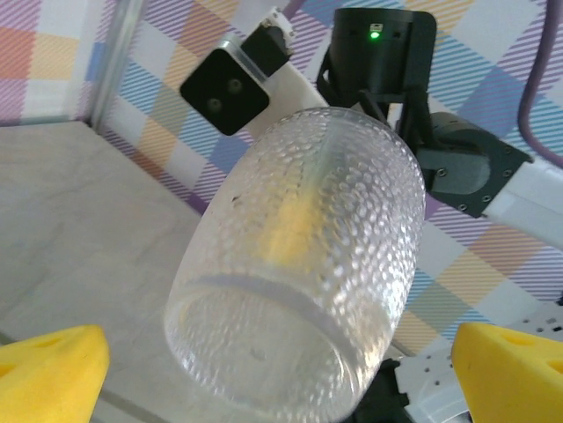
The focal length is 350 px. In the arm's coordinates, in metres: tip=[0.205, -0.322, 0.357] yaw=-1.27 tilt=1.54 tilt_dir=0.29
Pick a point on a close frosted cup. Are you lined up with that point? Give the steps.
Close frosted cup: pixel (294, 279)
Spot straight below the gripper: (279, 343)
Error right in the picture ≈ -0.013 m (measured in the arm's xy plane; from this camera angle, the point appears right of the landing spot)
Error up in the picture ≈ -0.013 m (measured in the arm's xy plane; from this camera angle, the point appears above the landing spot)
Picture right, in the arm's axes = (cos(yaw), sin(yaw)) = (cos(-1.27), sin(-1.27)) = (0.296, -0.955)
Picture up, in the arm's axes = (-sin(yaw), cos(yaw)) = (0.955, 0.296)
Move = error right * picture right + error up * picture up = -0.013 * (0.296, -0.955) + (-0.013) * (0.955, 0.296) = (-0.016, 0.009) m
Target = tip + move = (0.205, -0.322) + (-0.016, 0.009) = (0.189, -0.313) m
Distance to move = sqrt((-0.016)^2 + 0.009^2) = 0.018 m
Lined up (within 0.02 m)? 0.018 < 0.02, so yes
